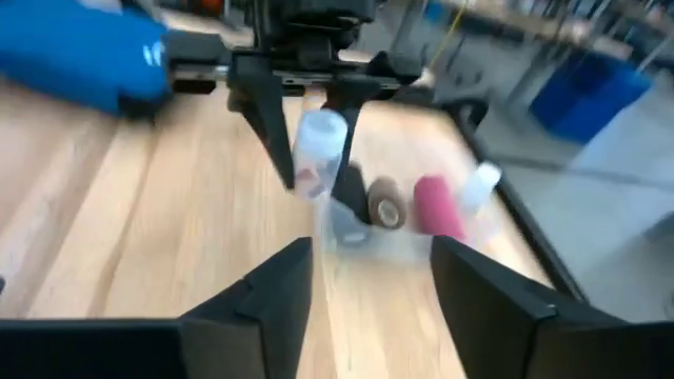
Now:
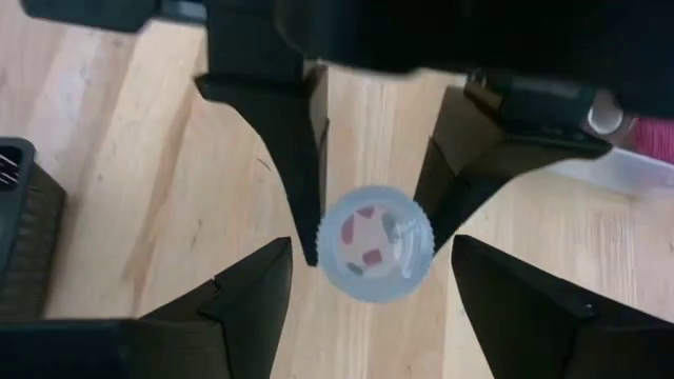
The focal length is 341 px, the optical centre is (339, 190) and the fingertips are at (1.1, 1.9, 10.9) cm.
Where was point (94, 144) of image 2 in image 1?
[32, 290]
